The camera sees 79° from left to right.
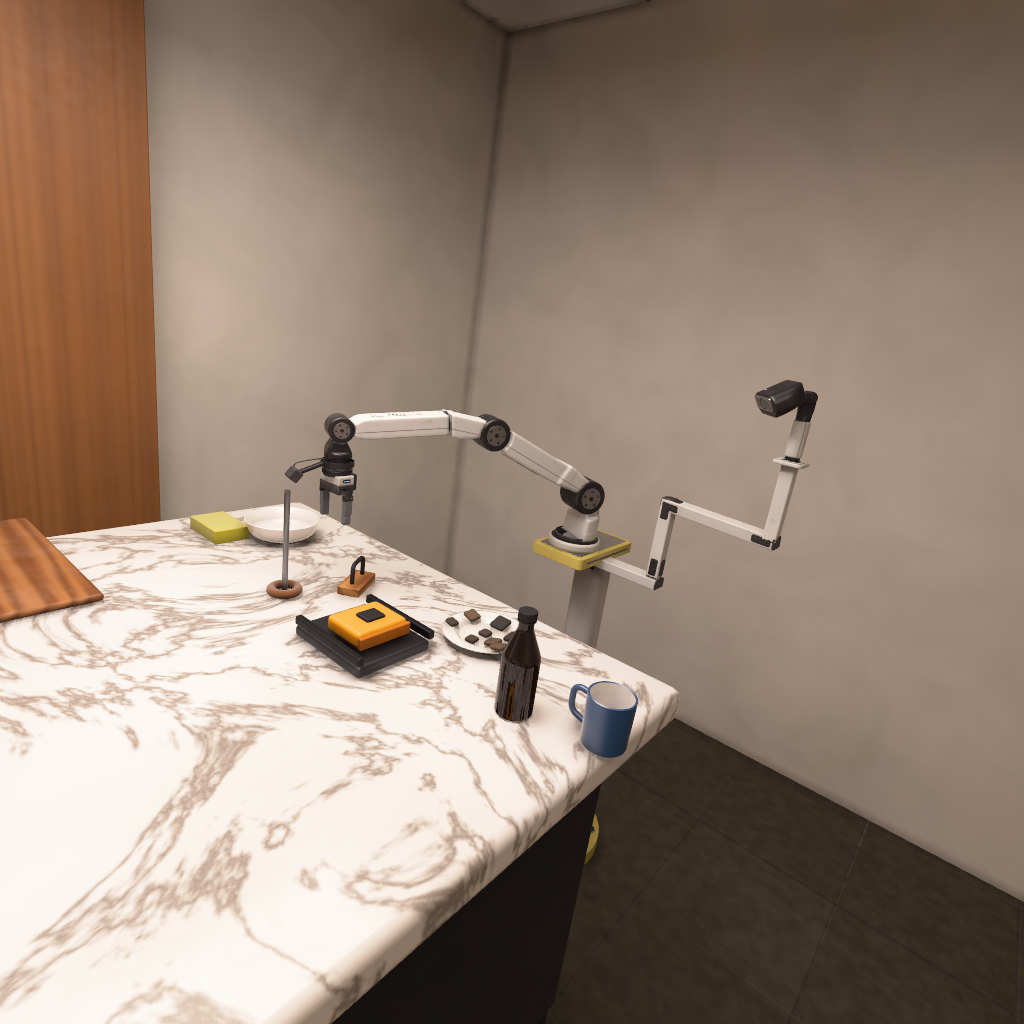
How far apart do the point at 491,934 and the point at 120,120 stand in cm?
211.7

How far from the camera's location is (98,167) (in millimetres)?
1650

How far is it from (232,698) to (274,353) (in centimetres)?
173.5

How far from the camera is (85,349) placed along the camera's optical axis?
174.5cm

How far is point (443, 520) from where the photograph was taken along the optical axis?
3.40m

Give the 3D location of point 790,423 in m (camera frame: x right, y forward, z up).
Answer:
(1.016, 2.253, 0.323)

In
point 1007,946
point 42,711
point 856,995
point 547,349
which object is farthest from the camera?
point 547,349

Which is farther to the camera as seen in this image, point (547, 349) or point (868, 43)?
point (547, 349)

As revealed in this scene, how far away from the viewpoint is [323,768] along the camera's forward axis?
86.3 cm

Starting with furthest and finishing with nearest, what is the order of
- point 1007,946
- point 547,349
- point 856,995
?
point 547,349 > point 1007,946 > point 856,995

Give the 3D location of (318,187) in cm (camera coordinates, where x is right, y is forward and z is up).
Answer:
(-73.0, 232.8, 122.3)

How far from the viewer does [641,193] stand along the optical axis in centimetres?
249.2

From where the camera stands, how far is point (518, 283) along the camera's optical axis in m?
2.94

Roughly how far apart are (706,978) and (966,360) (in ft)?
6.33

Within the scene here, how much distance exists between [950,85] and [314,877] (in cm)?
253.9

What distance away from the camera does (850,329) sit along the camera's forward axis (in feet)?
6.85

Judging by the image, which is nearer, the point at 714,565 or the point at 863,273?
the point at 863,273

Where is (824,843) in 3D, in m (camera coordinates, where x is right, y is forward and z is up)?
(1.078, 2.130, -1.143)

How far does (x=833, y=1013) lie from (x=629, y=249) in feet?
8.48

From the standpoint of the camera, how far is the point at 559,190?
8.961ft

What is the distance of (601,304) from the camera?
2.68 meters

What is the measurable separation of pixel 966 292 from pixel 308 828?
224.4 cm

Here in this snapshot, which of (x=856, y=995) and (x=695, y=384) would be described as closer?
(x=856, y=995)
